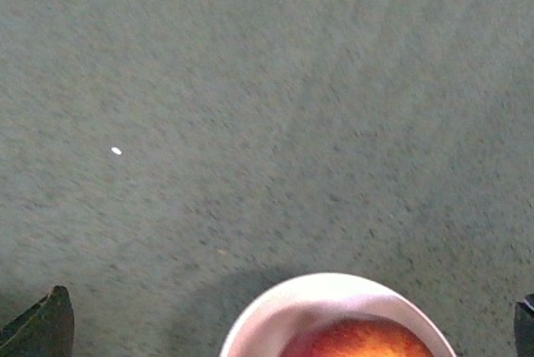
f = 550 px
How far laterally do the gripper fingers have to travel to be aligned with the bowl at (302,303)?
Right: 1.0 inches

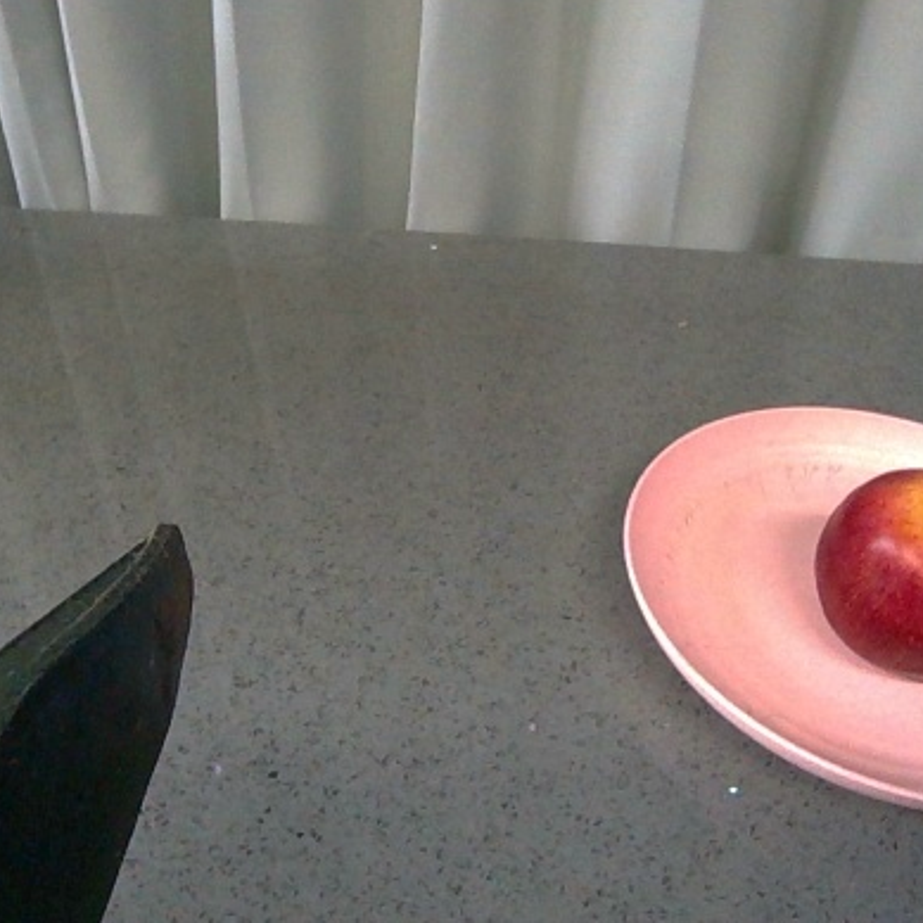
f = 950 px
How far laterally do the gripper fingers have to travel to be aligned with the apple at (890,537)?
Right: 5.9 inches

